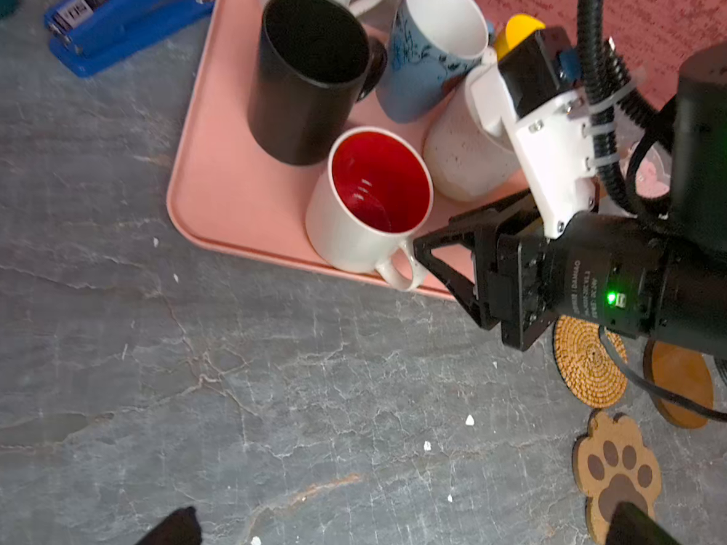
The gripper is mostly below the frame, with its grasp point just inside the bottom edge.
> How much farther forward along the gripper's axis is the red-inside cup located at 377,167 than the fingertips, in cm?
Approximately 30.1 cm.
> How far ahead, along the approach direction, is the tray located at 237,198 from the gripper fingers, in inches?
Approximately 10.9 in.
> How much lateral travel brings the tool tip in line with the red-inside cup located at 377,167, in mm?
Left by 18 mm.
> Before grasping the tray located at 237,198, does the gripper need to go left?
Yes.
